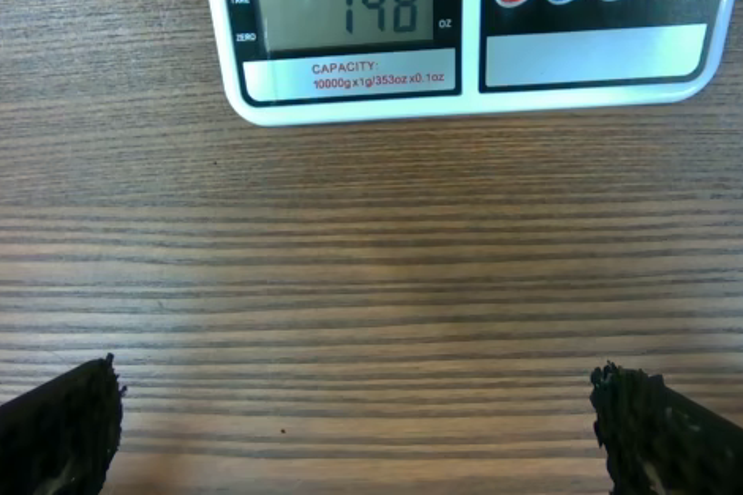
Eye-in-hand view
How far past the fingertips, in the pointing direction, is the scale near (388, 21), in mm? Leave out the unit.
=> 89
how much do i slide the jaws over and up or down so they're lined up on the display
Report lengths in mm.
=> 10 to the left, 59 up
Along the approach direction, how far must the gripper still advance to reach the display, in mm? Leave out the unit.
=> 89
To center the scale on the gripper's axis, what sideways and vertical motion is required, in mm?
=> 6 to the right, 56 up
